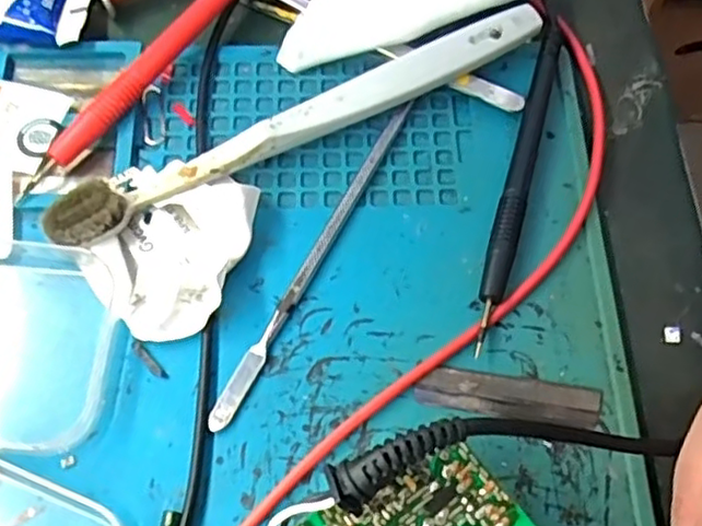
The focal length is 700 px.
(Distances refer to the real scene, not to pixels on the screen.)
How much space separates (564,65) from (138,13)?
165 millimetres

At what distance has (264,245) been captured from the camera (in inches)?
9.31

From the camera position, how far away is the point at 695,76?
1123mm

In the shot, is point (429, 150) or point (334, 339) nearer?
point (334, 339)

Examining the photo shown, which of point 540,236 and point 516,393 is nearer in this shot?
point 516,393

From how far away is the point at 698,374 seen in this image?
220 mm

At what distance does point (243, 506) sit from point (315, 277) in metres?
0.076

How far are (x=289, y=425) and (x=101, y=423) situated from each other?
57 millimetres

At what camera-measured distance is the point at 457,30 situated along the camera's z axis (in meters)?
0.258

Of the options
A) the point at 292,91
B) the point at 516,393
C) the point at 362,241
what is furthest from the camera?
the point at 292,91

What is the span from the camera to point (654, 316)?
23.0cm

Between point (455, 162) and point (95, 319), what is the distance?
0.133m

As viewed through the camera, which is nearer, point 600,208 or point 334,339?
point 334,339

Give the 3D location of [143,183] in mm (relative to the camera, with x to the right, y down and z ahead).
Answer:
(-69, -26, 240)

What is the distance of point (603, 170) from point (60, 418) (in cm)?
20.0

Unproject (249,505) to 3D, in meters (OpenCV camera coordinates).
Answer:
(-0.029, 0.071, 0.200)

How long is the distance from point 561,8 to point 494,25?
1.61 inches

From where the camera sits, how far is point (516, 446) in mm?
208

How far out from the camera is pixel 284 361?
0.220m

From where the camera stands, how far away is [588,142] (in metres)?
0.256

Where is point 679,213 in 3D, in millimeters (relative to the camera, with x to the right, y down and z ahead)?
(116, -17, 249)

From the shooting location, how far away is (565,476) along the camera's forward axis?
8.04 inches

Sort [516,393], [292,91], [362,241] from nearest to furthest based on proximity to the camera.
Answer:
[516,393] → [362,241] → [292,91]
